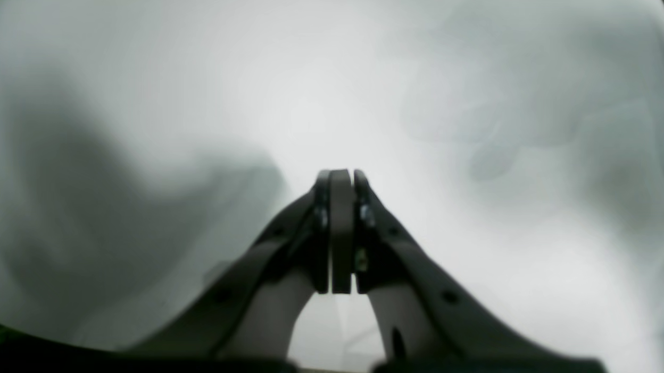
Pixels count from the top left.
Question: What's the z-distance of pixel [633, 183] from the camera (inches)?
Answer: 5.6 inches from the camera.

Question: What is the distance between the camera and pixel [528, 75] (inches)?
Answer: I'd say 6.1 inches.

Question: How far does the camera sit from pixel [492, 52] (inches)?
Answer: It's about 6.2 inches away.

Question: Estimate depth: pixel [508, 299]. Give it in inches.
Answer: Maybe 6.0 inches.

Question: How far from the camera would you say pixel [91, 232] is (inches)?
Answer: The depth is 8.2 inches.

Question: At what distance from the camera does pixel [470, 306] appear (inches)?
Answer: Approximately 2.4 inches.

